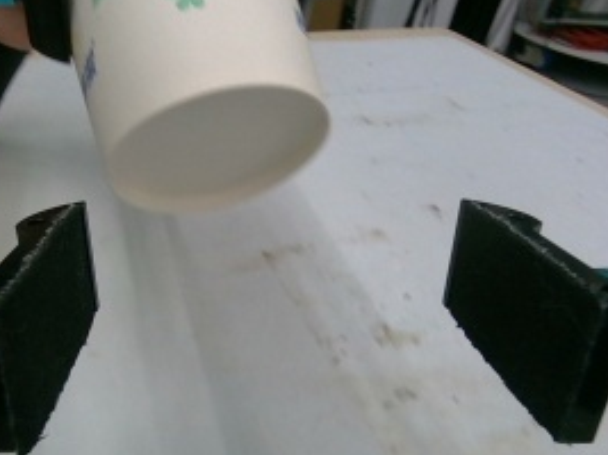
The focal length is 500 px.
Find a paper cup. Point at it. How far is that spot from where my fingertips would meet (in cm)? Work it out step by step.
Where the fingertips would meet: at (271, 287), depth ≈ 11.2 cm
Paper cup: at (210, 117), depth ≈ 10.0 cm
Forward = object depth - fingertip depth = 10.0 - 11.2 = -1.2 cm
Right of the fingertips ≈ -1.3 cm
Down from the fingertips ≈ -3.5 cm
Straight-line distance = sqrt(forward^2 + right^2 + down^2) = sqrt((-1.2)^2 + (-1.3)^2 + (-3.5)^2) = 3.9 cm
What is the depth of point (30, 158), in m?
0.326
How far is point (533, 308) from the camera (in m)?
0.082
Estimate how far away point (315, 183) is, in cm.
32.1
